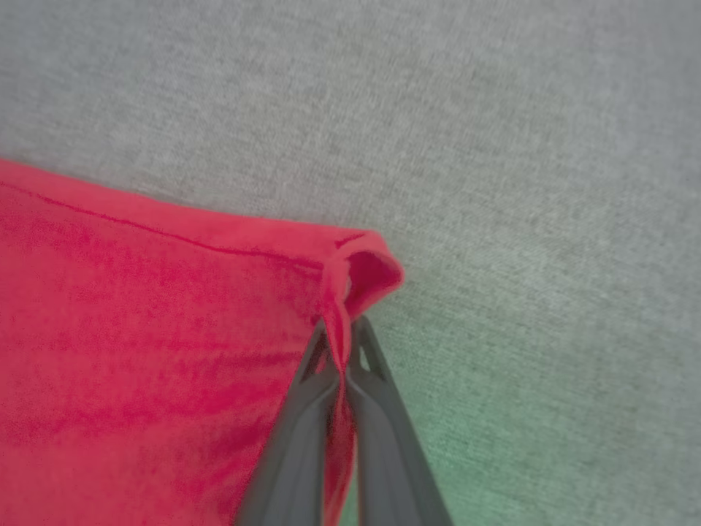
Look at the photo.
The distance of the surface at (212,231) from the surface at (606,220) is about 12.7 cm.
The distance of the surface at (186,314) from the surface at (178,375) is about 1.7 cm.
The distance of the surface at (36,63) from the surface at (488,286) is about 16.8 cm.
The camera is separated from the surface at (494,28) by 13.4 cm.
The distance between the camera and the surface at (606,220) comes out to 12.3 cm.
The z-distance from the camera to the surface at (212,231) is 10.2 cm.
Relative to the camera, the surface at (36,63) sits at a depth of 11.3 cm.
